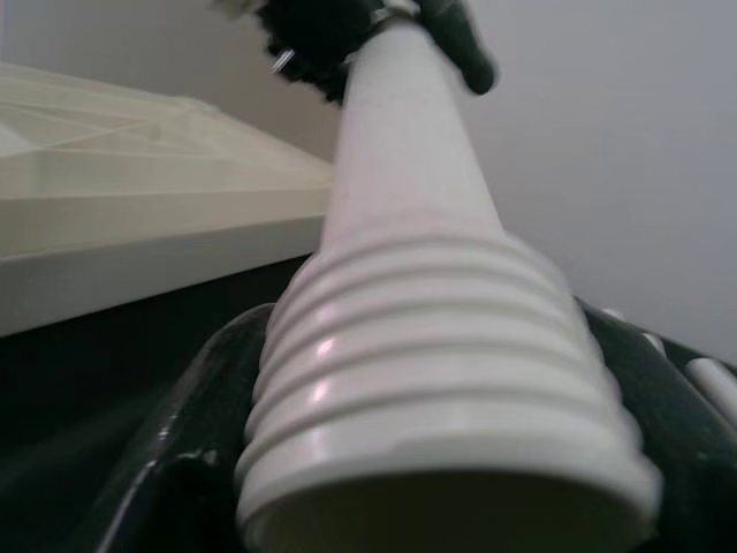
The estimated depth of pixel [151, 225] from the camera is 19.9 cm.
The estimated depth of pixel [20, 249] from the camera is 15.2 cm.
The estimated depth of pixel [14, 218] from the camera is 14.9 cm.
The estimated depth of pixel [174, 233] from the camera is 20.9 cm.
The estimated depth of pixel [245, 446] from the camera is 6.1 cm.
The estimated depth of pixel [439, 431] from the camera is 4.9 cm.
The distance from the camera to pixel [305, 270] comes out to 6.5 cm.
